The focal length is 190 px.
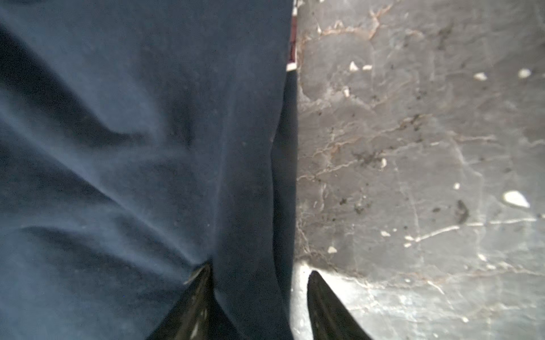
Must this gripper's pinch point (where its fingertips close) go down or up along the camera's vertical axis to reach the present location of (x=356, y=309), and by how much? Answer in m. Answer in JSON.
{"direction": "down", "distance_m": 0.021}

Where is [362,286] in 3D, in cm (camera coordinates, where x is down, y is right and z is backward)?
(5.8, 5.3, -10.1)

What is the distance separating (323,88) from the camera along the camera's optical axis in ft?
0.292

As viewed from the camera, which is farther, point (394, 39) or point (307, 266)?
point (307, 266)

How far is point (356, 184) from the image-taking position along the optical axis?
9.3 cm

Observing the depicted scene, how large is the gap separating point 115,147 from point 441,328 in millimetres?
174

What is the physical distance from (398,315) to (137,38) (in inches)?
6.77

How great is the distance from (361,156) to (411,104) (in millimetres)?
28

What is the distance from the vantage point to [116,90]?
0.078 metres

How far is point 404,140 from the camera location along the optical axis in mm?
85

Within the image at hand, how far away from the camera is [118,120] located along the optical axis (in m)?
0.081

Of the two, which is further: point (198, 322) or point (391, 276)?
point (391, 276)

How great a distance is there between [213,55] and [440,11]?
0.093 m

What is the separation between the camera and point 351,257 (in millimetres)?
99

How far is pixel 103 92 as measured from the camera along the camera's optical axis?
79 mm

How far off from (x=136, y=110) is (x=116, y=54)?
21 mm

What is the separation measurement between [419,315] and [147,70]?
16.7 centimetres

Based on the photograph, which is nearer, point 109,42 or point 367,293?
point 109,42

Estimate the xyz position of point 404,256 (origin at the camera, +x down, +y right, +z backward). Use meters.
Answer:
(0.040, 0.070, -0.094)

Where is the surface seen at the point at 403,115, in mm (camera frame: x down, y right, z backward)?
(-23, 62, -84)

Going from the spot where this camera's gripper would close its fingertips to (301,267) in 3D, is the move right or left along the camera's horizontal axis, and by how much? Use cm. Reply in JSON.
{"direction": "right", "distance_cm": 2.3}

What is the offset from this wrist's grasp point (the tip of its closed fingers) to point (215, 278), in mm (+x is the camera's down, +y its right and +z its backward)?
(1, -22, -3)

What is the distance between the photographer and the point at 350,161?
0.301 feet

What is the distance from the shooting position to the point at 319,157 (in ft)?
0.310

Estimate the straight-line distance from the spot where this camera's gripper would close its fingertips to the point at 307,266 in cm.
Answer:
2.9
